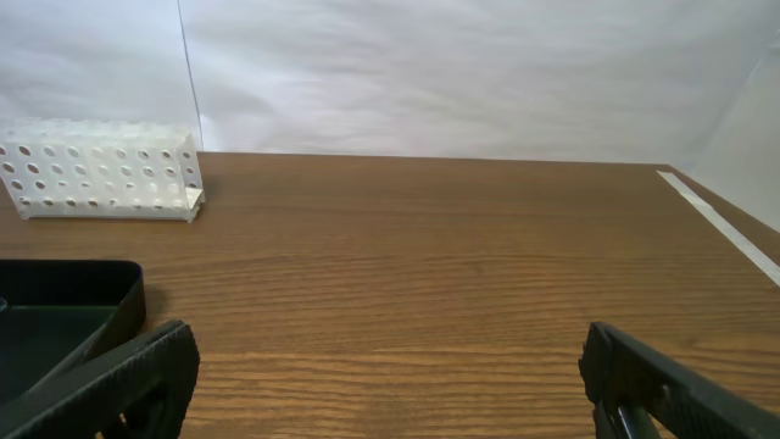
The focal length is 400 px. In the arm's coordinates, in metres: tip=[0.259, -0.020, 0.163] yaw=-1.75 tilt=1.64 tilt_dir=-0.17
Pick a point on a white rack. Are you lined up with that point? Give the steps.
White rack: at (85, 168)
Spot straight below the gripper: below the image
Gap right in the image ≈ -0.326 m
Gap up in the image ≈ 0.282 m
Image right, in the arm's axes = (cos(yaw), sin(yaw)) = (cos(-1.75), sin(-1.75)) = (-0.178, -0.984)
Image up, in the arm's axes = (-sin(yaw), cos(yaw)) = (0.984, -0.178)
Move = gap right × image right + gap up × image up = -0.326 × (-0.178, -0.984) + 0.282 × (0.984, -0.178) = (0.336, 0.271) m
Goal = tip + move = (0.259, -0.020) + (0.336, 0.271) = (0.595, 0.251) m
Length of the move = √(0.336² + 0.271²) = 0.432 m
Lined up (within 0.02 m)? 0.432 ≥ 0.02, so no
